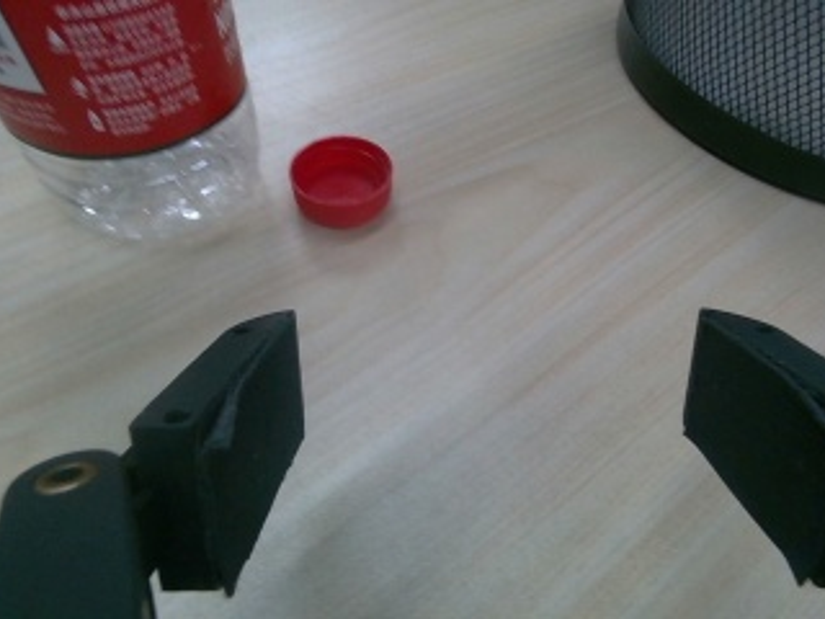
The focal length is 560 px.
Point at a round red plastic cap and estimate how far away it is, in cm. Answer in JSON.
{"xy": [339, 171], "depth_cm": 19.2}
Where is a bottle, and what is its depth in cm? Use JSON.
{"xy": [112, 81], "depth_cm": 12.4}
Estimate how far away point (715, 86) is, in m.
0.204
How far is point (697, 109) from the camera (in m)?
0.213
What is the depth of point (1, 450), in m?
0.133
